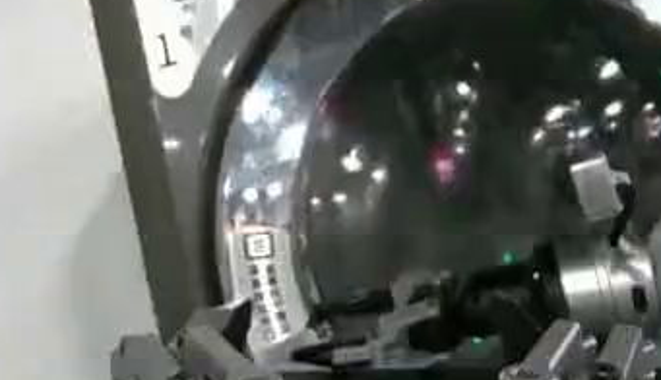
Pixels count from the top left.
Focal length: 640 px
<question>How far from the camera would you say the surface at (x=338, y=258) is? [centimeters] Reply in plain English.</question>
<answer>Depth: 56.3 centimetres.</answer>
<question>From the camera, how far is the surface at (x=508, y=177)? [centimeters] Reply in plain English.</question>
<answer>The camera is 58.9 centimetres from the surface at (x=508, y=177).</answer>
<question>How much distance lies between the surface at (x=566, y=47) and the surface at (x=338, y=258), point to point? [centimeters] Reply in plain English.</question>
<answer>Roughly 28.7 centimetres.</answer>
<question>Can you tell how far the surface at (x=549, y=111) is from the camera? [centimeters] Reply in plain English.</question>
<answer>59.0 centimetres or so.</answer>
<question>Estimate, in the real 3D scene, the distance from the surface at (x=549, y=111) to the surface at (x=326, y=293). [centimeters] Reply in plain English.</question>
<answer>My estimate is 26.6 centimetres.</answer>
<question>I'm trying to tell which is farther from the camera, the surface at (x=377, y=51) or the surface at (x=94, y=200). Reply in plain English.</question>
<answer>The surface at (x=94, y=200) is the farther one.</answer>
